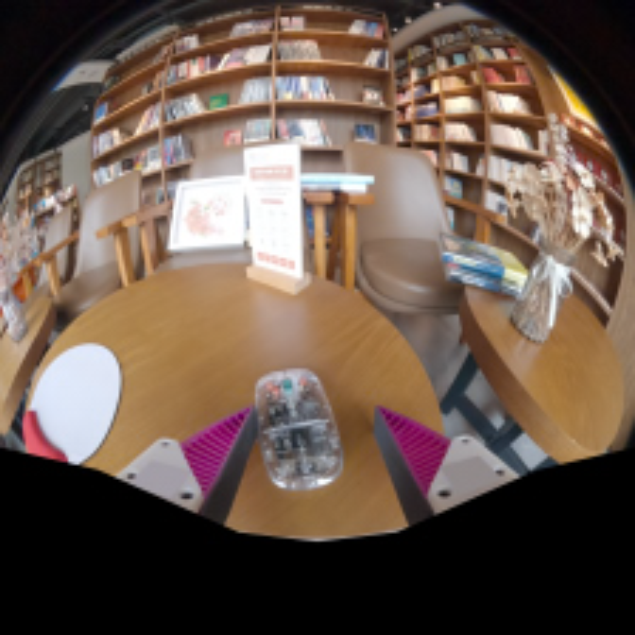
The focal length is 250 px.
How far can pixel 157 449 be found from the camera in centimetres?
8.3

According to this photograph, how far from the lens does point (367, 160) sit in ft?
2.80

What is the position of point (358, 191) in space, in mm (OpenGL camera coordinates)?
(112, 340, -610)

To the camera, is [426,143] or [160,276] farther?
[426,143]

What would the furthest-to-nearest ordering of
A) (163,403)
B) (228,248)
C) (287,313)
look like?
(228,248)
(287,313)
(163,403)

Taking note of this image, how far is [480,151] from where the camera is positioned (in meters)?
1.70

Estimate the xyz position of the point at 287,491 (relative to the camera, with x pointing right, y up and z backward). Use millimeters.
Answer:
(-22, -130, -149)

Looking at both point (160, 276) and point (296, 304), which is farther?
point (160, 276)

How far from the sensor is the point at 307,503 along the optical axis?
142 millimetres

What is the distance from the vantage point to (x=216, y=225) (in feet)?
2.69

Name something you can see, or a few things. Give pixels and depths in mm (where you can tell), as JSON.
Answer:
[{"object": "tall sign", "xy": [276, 219], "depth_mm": 338}, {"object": "white disc", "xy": [75, 398]}, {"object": "chair", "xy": [415, 242], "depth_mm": 914}, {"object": "mouse", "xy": [296, 420]}, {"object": "round wooden table", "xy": [199, 327], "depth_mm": 303}]

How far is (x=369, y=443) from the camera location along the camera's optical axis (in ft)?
0.60

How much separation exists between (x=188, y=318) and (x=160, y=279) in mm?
187

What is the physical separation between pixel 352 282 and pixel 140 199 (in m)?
0.99

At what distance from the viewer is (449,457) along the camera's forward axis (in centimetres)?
8.2

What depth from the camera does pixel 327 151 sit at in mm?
1705

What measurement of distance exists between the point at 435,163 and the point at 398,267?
2781 mm

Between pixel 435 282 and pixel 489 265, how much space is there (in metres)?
0.23
